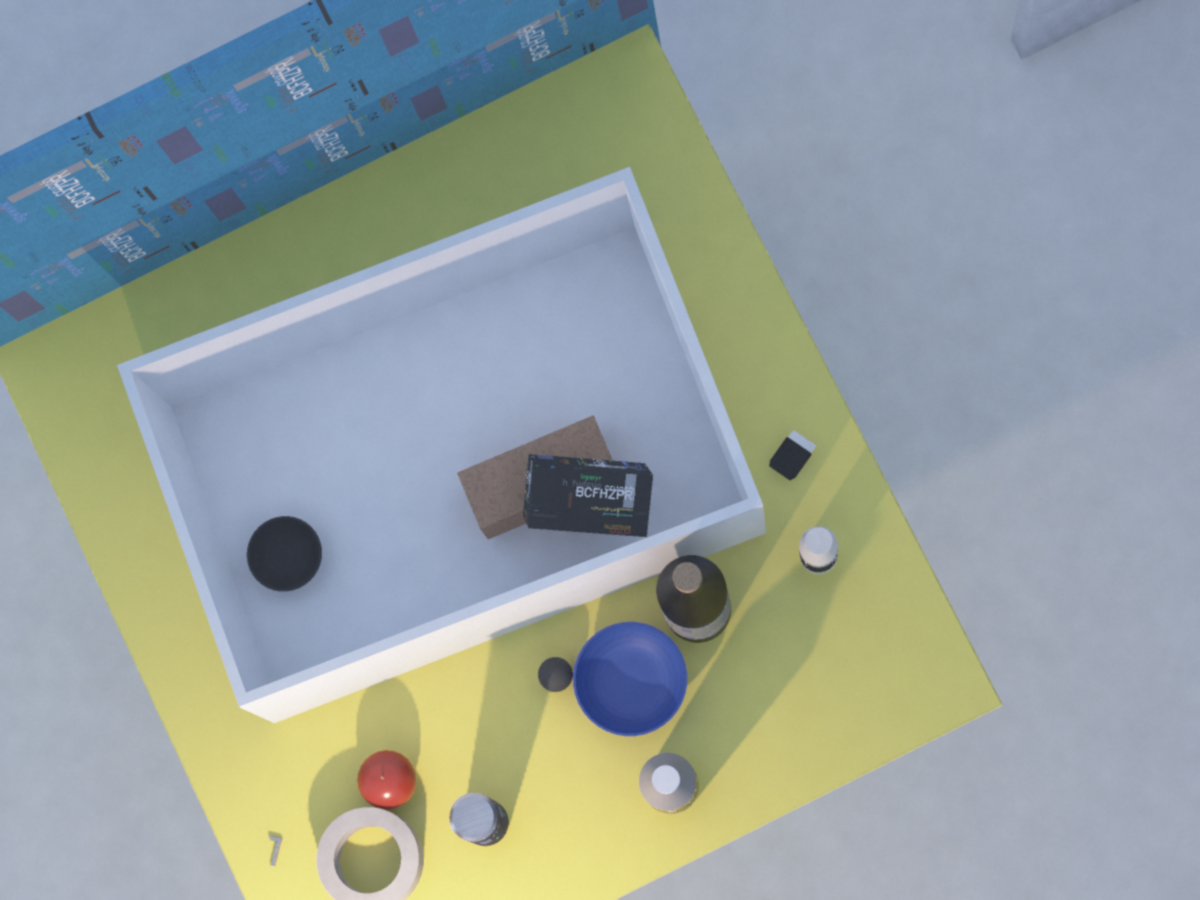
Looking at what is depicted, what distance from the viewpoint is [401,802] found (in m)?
3.502

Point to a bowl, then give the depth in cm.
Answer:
(630, 679), 354.4 cm

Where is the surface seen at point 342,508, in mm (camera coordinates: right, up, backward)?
(-296, -67, -3600)

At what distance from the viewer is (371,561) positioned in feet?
11.770

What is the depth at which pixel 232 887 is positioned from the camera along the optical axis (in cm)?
434.3

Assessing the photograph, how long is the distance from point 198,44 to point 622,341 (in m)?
1.210

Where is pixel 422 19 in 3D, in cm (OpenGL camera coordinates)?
(-18.7, 45.3, -329.6)

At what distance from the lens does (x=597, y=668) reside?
139.55 inches

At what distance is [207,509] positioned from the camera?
3.605 meters

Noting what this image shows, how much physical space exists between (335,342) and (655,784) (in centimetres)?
65.2

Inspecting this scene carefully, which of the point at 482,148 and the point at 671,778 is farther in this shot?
the point at 482,148

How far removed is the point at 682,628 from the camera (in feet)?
11.213

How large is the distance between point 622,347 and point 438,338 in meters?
0.214

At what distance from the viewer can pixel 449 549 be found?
3.584 metres

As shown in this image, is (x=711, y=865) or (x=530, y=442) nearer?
(x=530, y=442)

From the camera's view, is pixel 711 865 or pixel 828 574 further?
pixel 711 865

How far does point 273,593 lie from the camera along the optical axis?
141.31 inches

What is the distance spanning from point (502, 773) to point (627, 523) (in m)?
0.336
